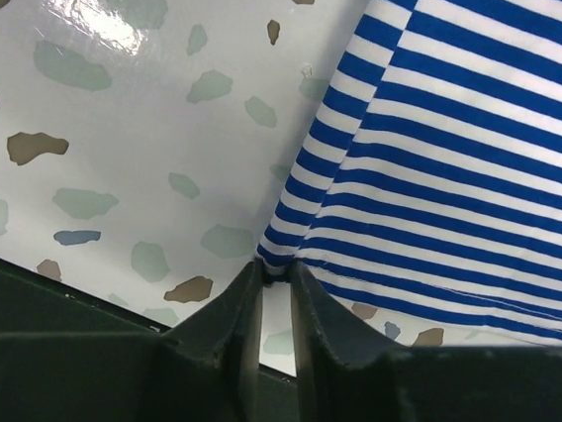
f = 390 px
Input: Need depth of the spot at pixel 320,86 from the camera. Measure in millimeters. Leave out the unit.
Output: 120
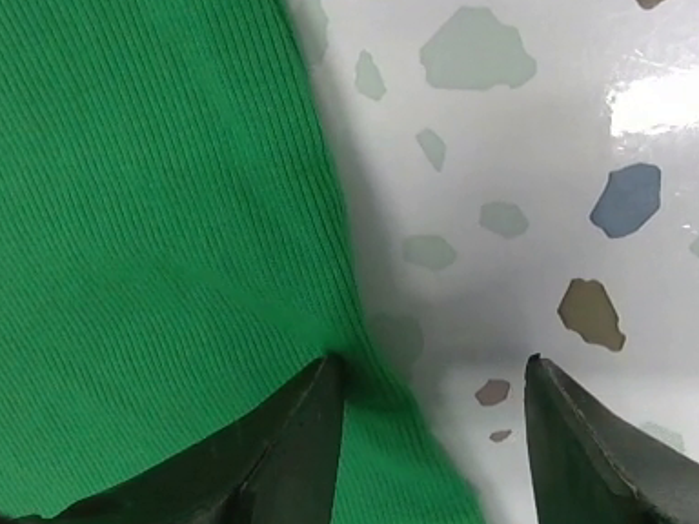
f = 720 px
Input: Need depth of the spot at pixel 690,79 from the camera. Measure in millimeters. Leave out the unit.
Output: 121
